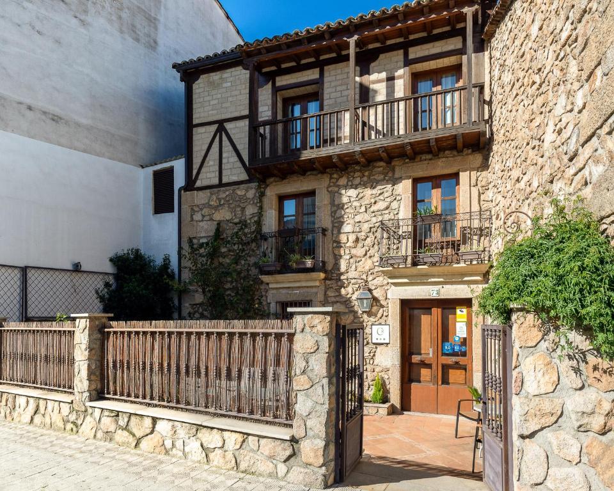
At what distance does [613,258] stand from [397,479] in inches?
113

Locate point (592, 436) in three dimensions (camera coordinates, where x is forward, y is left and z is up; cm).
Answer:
(325, -191, -128)

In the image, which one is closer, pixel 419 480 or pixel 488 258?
pixel 419 480

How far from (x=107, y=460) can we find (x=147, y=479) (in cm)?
81

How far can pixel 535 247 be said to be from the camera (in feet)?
12.4

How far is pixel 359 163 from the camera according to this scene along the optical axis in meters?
9.30

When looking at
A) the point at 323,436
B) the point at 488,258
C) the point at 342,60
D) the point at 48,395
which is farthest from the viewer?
the point at 342,60

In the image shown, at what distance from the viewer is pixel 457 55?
8.72 metres

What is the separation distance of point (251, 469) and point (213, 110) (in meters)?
8.11

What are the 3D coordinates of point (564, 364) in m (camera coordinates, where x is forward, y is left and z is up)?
(3.38, -1.79, -0.83)

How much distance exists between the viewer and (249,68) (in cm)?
994

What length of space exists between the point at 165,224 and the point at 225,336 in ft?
22.2

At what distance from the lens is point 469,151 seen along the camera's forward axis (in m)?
8.48

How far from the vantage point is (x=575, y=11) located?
3.88m

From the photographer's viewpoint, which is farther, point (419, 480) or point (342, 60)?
point (342, 60)

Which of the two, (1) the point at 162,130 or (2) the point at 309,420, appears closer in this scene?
(2) the point at 309,420

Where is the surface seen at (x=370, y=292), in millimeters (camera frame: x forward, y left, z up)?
(8961, -1174, -867)

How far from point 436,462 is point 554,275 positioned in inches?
122

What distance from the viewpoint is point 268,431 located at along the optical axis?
15.3ft

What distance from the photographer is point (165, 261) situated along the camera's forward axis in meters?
11.0

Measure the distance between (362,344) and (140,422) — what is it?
2728mm

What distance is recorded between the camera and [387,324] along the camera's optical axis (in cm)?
875

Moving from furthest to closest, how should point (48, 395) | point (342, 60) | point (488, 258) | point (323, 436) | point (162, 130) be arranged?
point (162, 130) > point (342, 60) > point (488, 258) > point (48, 395) > point (323, 436)
